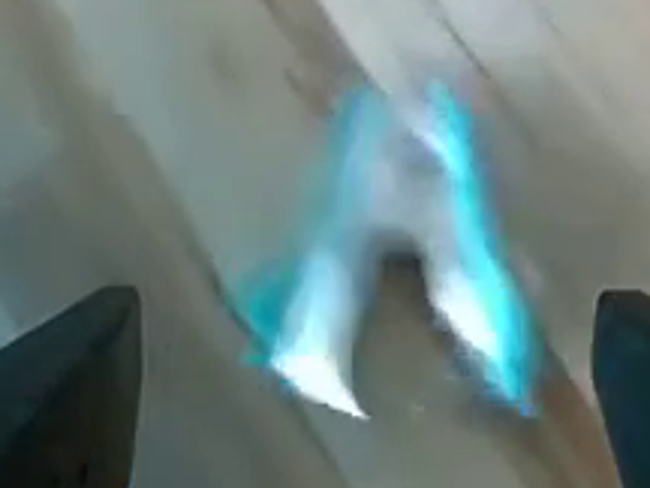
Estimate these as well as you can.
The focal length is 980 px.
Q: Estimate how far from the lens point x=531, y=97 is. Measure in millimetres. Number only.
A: 173
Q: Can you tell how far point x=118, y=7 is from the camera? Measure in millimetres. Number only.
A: 195
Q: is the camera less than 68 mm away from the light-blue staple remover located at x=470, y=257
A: nope
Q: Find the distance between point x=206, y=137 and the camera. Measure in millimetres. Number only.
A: 189
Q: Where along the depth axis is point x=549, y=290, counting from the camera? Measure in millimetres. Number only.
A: 172
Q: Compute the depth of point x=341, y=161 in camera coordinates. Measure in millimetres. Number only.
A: 180
